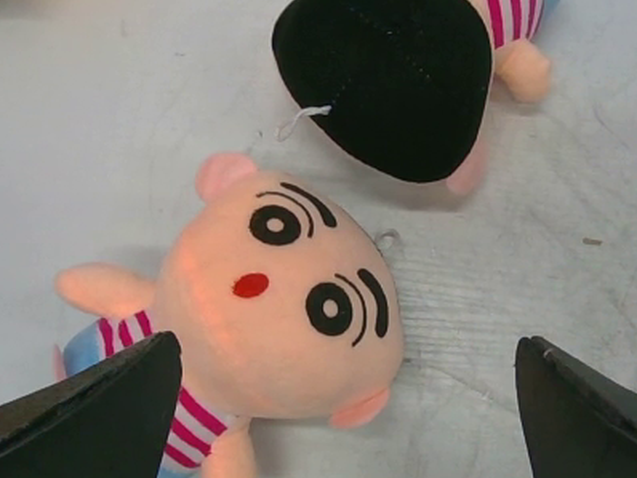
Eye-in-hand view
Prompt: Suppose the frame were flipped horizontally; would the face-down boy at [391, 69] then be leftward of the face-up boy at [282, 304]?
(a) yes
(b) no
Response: a

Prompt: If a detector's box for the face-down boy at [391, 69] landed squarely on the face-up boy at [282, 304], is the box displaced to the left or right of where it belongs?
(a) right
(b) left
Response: b

